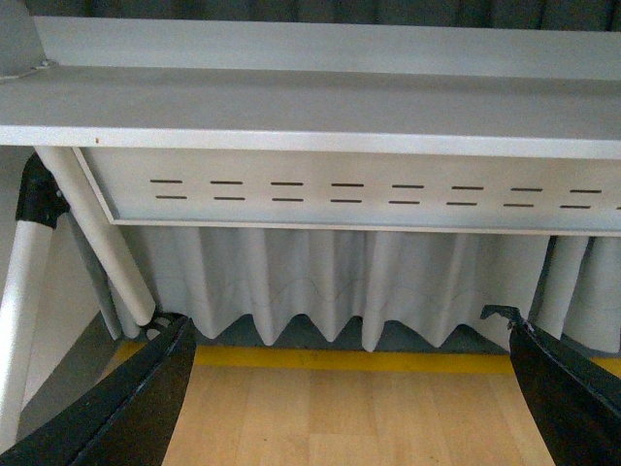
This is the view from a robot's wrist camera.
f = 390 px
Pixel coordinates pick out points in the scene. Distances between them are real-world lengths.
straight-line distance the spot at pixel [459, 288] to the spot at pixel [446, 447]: 29 cm.
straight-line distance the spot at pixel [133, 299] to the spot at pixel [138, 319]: 5 cm.
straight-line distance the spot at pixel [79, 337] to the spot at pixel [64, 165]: 34 cm.
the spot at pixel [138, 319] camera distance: 71 cm.
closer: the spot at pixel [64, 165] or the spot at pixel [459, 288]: The spot at pixel [64, 165].
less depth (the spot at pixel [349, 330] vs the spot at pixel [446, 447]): The spot at pixel [446, 447].
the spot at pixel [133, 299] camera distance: 68 cm.
